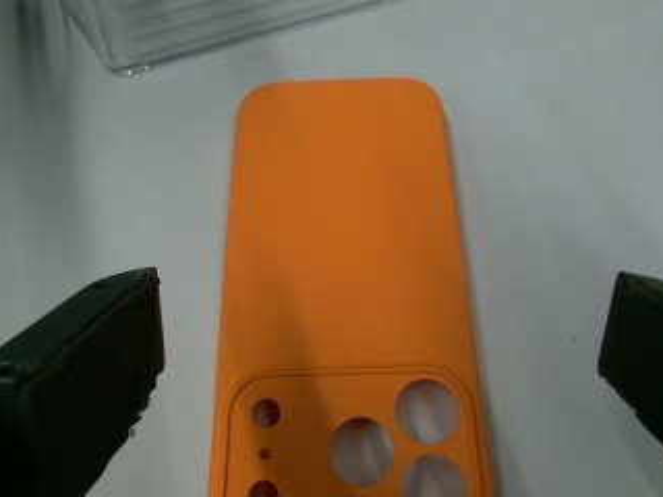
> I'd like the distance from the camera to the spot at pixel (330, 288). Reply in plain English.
Estimated at 137 mm.
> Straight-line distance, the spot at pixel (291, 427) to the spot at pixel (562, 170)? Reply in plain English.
Looks like 129 mm.
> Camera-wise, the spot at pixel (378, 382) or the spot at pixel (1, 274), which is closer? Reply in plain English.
The spot at pixel (378, 382) sits closer.
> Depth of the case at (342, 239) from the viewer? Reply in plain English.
About 143 mm.
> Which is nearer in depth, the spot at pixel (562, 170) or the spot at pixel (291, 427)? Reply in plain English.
It's the spot at pixel (291, 427).
